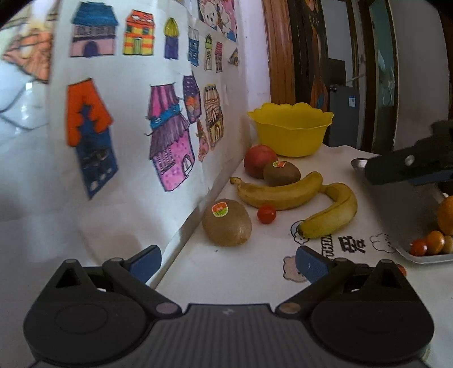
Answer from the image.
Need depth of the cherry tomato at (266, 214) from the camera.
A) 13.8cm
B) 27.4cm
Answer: B
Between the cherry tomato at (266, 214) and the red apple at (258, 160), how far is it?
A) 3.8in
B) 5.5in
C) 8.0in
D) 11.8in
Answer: B
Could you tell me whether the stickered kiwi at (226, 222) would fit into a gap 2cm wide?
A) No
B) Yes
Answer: A
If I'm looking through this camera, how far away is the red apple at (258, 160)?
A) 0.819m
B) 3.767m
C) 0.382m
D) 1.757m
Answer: C
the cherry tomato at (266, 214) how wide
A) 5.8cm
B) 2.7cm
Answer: B
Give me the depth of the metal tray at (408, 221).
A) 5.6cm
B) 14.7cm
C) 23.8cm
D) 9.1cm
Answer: C
